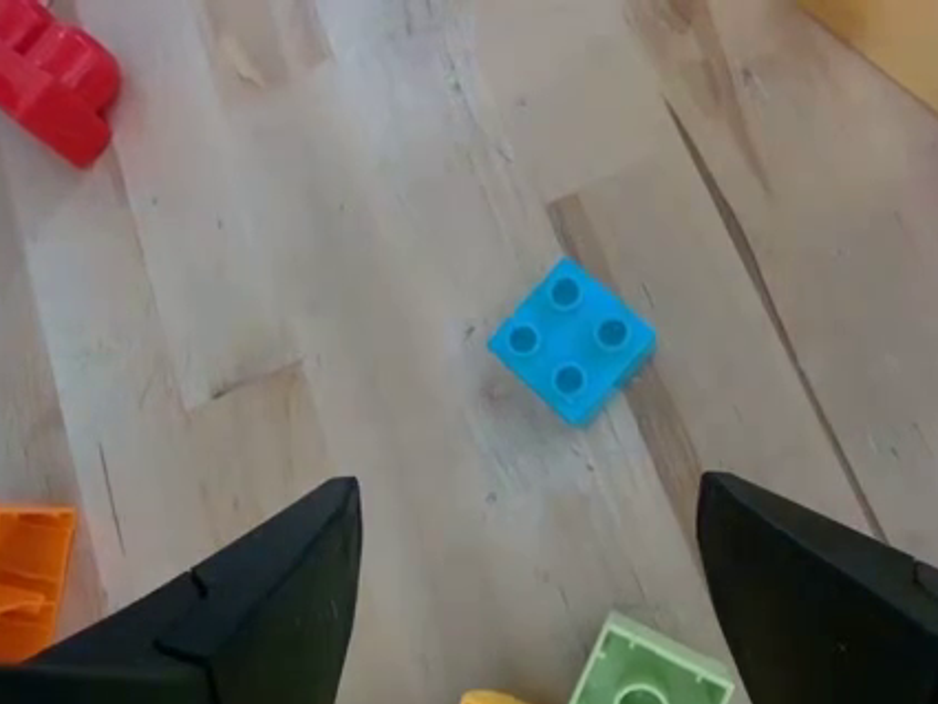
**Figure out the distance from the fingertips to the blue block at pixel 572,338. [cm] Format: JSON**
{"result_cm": 8.3}

